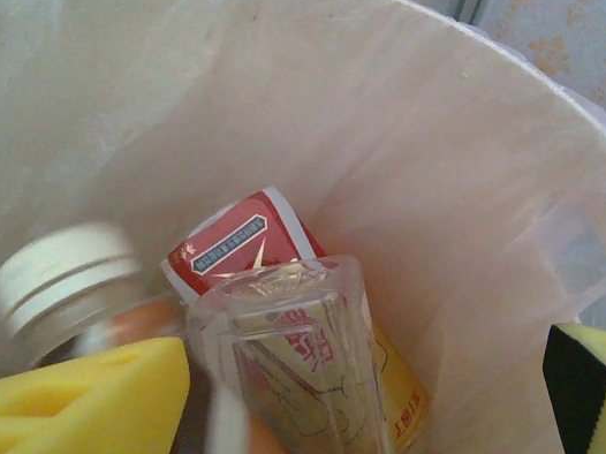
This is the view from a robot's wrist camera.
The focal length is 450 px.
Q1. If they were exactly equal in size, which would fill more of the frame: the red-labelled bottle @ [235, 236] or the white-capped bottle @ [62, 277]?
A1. the white-capped bottle

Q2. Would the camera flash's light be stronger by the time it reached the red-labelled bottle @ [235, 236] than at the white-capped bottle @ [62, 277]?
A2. no

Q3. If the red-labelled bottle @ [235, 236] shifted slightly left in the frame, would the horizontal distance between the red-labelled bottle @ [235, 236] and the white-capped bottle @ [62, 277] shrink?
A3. yes

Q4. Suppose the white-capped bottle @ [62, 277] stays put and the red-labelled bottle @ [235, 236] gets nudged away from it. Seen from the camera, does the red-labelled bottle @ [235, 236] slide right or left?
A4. right

